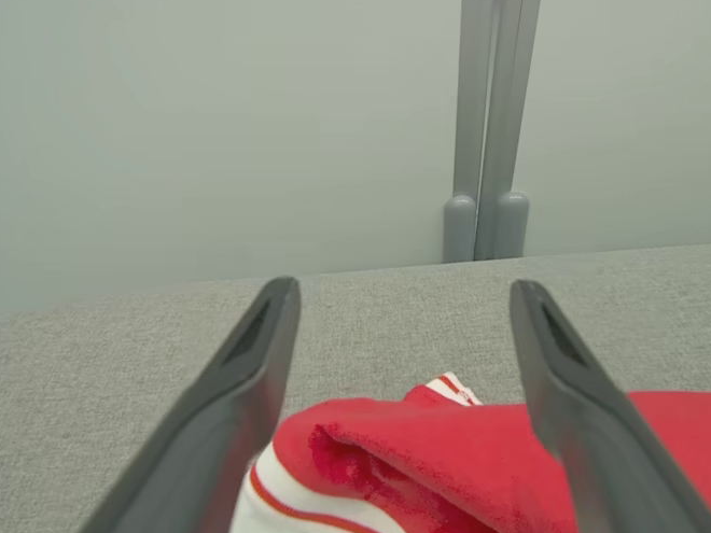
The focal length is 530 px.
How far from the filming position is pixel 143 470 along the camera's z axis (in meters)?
0.07

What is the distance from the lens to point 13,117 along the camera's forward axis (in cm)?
55.6

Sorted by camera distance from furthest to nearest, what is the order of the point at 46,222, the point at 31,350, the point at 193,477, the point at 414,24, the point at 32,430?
the point at 46,222
the point at 414,24
the point at 31,350
the point at 32,430
the point at 193,477

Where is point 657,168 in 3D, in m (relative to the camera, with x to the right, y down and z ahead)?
(0.361, -0.118, 0.605)

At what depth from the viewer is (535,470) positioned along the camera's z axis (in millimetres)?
152

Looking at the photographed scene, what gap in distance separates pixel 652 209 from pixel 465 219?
0.24m

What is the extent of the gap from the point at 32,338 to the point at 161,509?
0.32m

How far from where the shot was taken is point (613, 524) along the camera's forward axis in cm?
6.2

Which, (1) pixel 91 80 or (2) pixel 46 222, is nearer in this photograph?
(1) pixel 91 80

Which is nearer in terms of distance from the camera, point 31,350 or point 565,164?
point 31,350

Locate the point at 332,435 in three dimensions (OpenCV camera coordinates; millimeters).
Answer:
(-7, 52, 160)

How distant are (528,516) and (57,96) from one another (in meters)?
0.58

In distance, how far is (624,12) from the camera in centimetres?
49.5

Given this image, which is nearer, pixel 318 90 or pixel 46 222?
pixel 318 90

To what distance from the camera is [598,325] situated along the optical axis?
291mm

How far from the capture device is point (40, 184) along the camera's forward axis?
23.86 inches

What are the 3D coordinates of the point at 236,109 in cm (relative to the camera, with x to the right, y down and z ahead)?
(-12.3, -16.4, 55.5)

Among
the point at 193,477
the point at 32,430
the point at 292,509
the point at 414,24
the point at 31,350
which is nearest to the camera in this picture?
the point at 193,477

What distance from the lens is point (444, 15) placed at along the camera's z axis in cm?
49.9

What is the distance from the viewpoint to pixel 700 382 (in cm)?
25.1

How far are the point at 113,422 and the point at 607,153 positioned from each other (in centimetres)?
56.6

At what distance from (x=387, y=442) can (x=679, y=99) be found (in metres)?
0.57

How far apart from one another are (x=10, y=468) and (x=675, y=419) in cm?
28.9
